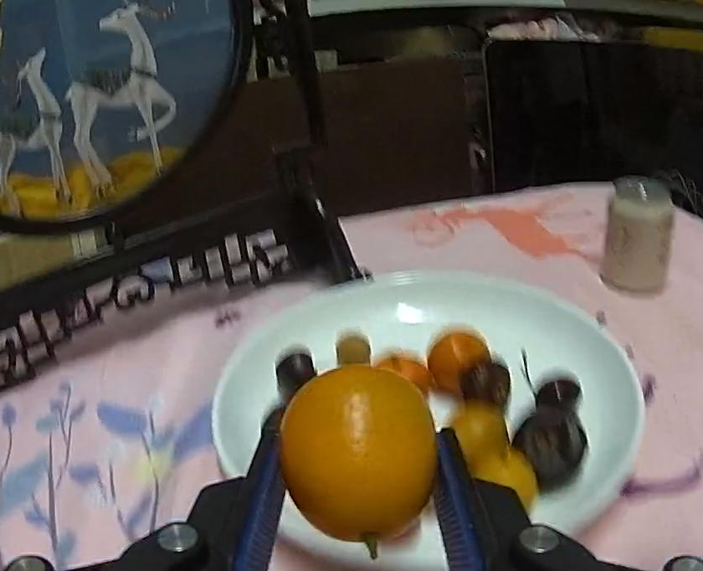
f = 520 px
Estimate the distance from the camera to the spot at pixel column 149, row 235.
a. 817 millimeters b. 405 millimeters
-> b
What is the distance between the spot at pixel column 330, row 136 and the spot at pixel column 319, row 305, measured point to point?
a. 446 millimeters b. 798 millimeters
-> b
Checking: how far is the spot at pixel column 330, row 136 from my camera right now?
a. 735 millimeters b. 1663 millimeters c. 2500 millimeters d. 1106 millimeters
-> d
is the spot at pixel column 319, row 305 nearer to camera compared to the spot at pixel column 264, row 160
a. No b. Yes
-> b
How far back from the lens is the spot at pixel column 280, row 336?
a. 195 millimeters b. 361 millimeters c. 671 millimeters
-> b
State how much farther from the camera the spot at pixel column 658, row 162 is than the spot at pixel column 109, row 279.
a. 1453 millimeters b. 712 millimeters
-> b
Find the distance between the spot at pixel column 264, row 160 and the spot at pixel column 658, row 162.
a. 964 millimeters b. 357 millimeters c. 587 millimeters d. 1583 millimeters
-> a
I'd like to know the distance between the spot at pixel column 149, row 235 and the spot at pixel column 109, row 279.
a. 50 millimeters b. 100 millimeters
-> a
